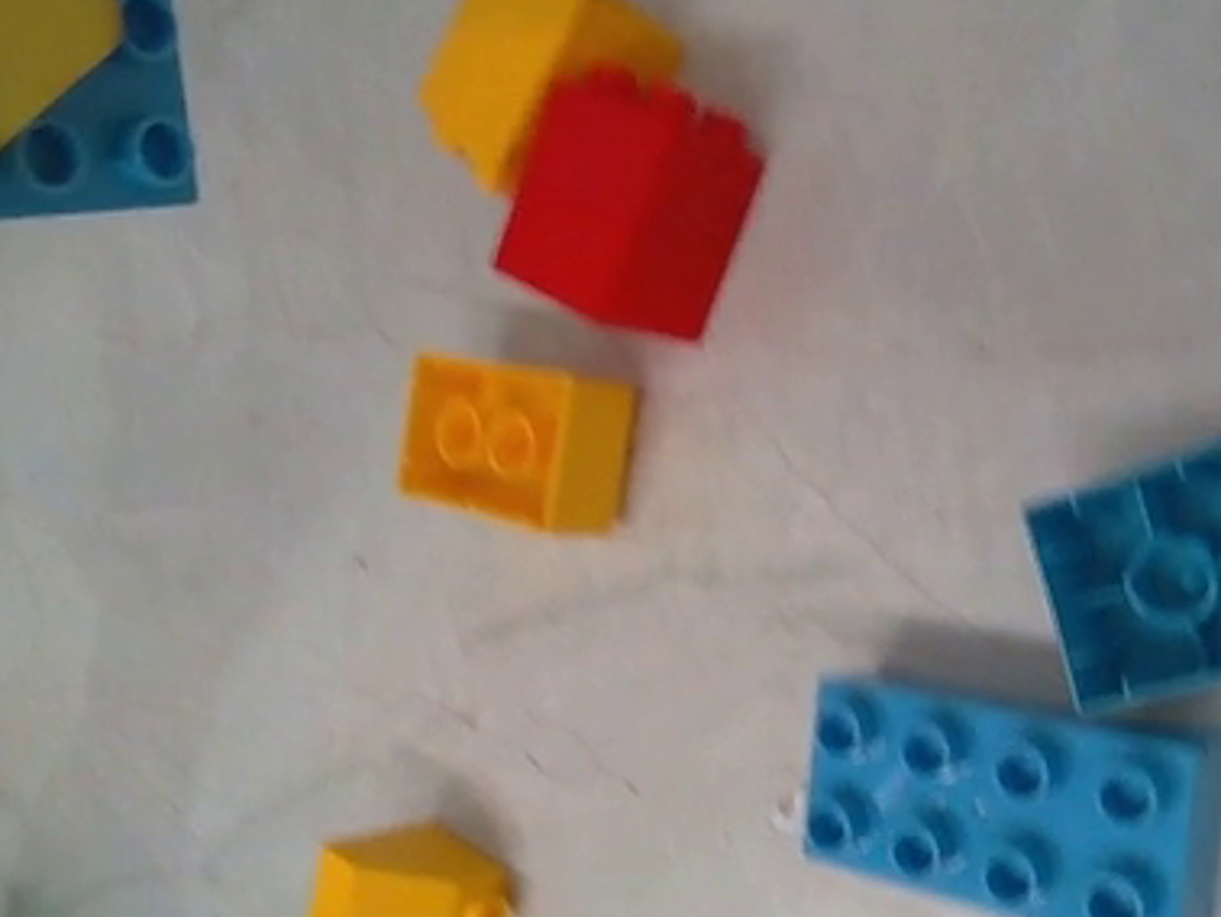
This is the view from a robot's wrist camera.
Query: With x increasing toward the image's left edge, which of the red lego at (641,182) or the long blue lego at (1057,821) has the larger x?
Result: the red lego
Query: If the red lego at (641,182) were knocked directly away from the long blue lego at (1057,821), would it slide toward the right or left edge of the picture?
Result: left
